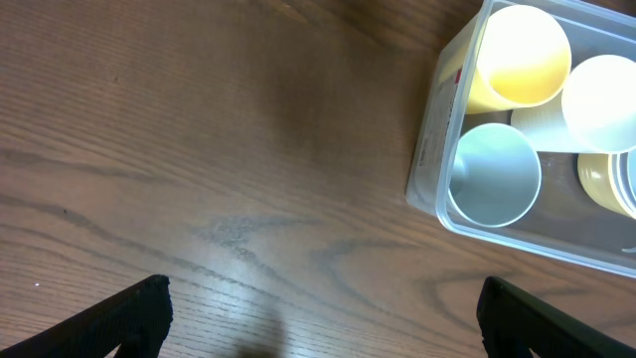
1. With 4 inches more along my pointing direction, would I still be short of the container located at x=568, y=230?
Yes.
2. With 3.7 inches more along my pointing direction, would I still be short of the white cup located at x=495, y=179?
Yes.
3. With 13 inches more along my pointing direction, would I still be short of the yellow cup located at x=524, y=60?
No.
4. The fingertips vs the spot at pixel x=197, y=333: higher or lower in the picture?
Higher.
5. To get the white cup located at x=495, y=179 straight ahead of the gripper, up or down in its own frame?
down
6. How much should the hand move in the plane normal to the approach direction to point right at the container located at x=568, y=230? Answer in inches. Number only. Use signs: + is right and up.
[10.3, -4.9]
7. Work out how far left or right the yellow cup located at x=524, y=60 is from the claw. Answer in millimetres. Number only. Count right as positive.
167
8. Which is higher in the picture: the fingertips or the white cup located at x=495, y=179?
The white cup located at x=495, y=179.
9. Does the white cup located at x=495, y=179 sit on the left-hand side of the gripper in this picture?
No.
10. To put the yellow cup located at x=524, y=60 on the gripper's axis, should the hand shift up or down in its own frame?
up
